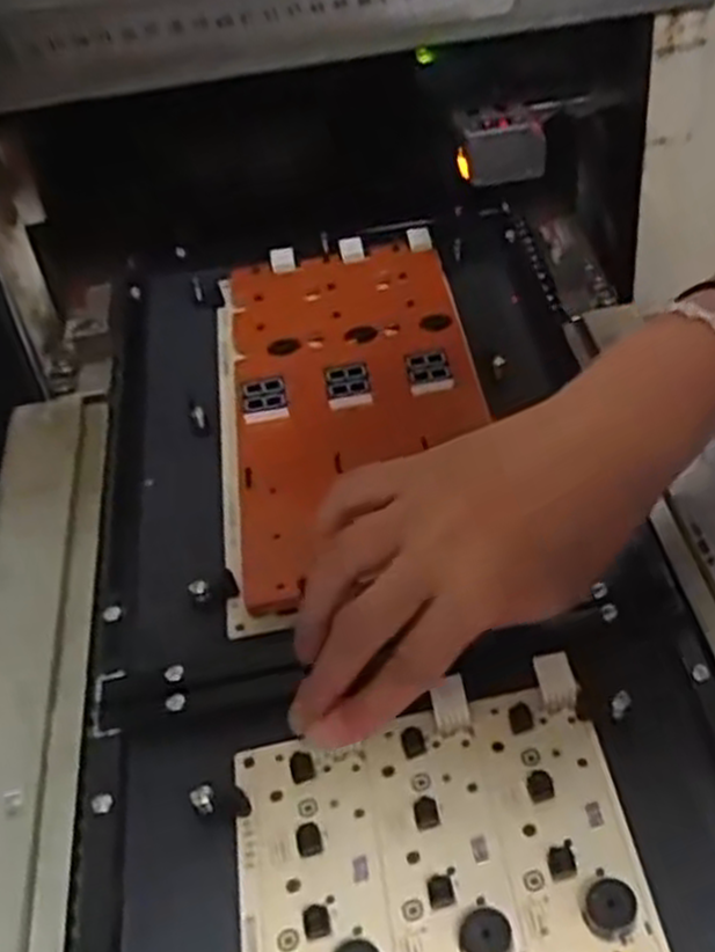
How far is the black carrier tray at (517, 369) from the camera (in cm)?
46.2
